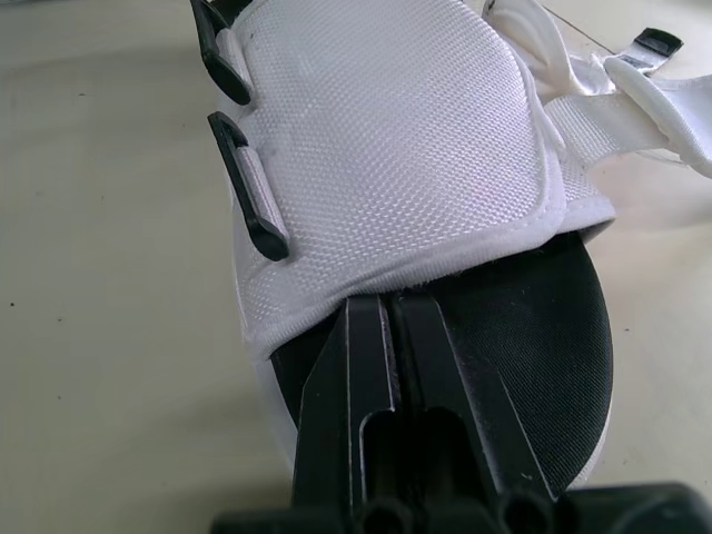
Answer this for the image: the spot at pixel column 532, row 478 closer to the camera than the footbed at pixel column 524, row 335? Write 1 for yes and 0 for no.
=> 1
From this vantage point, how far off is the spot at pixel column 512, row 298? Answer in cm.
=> Close to 10.1 cm.
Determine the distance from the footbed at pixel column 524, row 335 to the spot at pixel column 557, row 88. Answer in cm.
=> Straight line: 7.9 cm.
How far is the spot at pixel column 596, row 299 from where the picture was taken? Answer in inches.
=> About 4.2 in.
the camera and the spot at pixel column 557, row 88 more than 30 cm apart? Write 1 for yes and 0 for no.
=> 0
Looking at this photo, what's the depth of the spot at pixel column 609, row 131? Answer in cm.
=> The depth is 12.3 cm.
